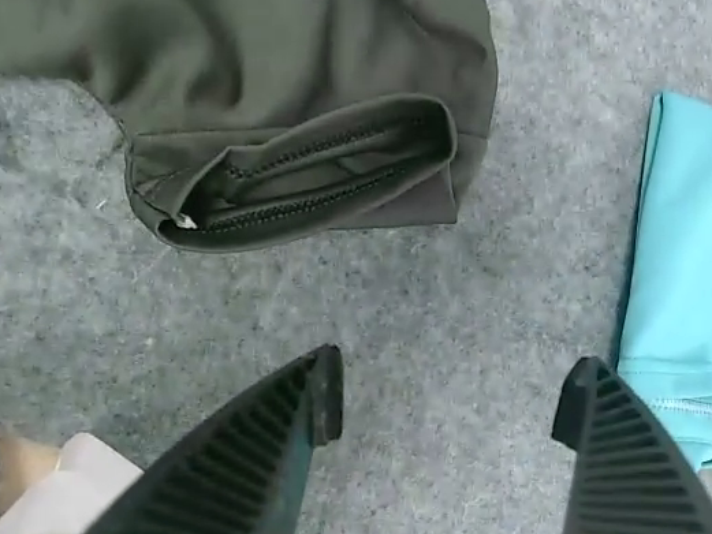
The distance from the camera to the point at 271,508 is 9.0 centimeters.
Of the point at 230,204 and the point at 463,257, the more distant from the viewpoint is the point at 463,257.
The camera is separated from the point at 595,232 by 28.7 centimeters.
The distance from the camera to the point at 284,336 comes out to 23.7 centimeters.
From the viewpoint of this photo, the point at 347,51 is 24.1 centimeters away.
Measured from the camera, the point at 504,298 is 27.1 centimeters away.
